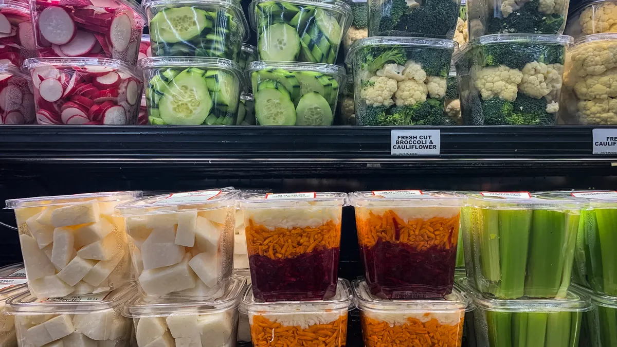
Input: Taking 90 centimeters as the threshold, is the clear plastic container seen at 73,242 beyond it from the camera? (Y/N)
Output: N
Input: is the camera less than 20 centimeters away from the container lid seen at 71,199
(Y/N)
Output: N
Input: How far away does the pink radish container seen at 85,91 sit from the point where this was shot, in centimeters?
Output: about 46.8 centimeters
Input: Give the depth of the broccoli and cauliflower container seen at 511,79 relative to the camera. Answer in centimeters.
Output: about 47.4 centimeters
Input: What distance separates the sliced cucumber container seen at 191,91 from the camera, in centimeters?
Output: about 47.1 centimeters
